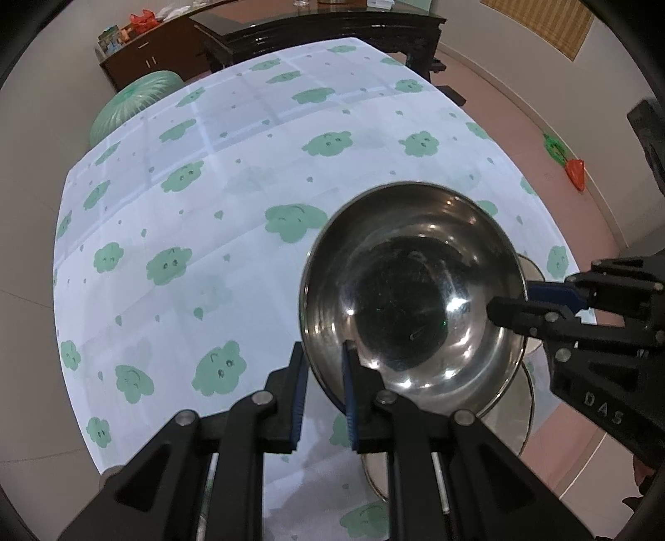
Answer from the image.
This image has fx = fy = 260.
[INFO] pixel (430, 197) depth value: 12 cm.
[INFO] farther from camera (pixel (203, 143) vs pixel (287, 393)): Pixel (203, 143).
[INFO] depth to pixel (163, 121): 33 cm.
[INFO] range to pixel (355, 150): 29 cm.
[INFO] straight-line distance pixel (163, 121) to pixel (287, 393): 51 cm.
[INFO] pixel (173, 239) distance to camera: 26 cm.
